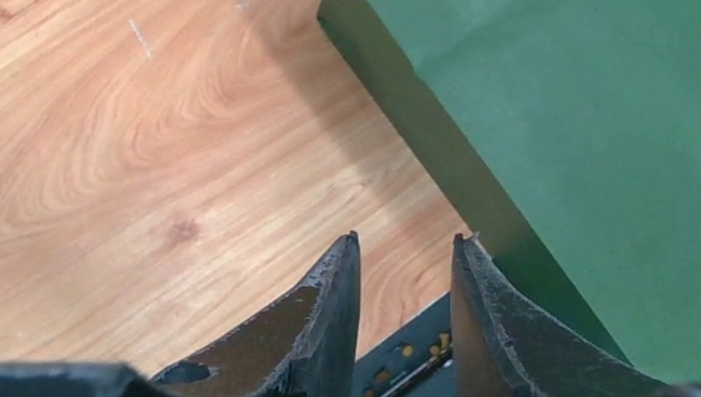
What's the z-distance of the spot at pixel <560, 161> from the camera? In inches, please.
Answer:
10.4in
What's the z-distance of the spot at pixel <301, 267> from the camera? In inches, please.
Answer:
14.3in
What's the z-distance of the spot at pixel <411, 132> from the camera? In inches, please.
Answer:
13.2in
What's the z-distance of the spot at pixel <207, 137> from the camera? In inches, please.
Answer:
13.8in
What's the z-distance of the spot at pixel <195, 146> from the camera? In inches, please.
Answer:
13.8in
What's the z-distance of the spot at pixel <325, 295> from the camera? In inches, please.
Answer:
4.1in
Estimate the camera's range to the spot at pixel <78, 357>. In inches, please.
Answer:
13.8in
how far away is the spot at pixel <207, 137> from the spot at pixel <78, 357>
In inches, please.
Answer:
5.2in
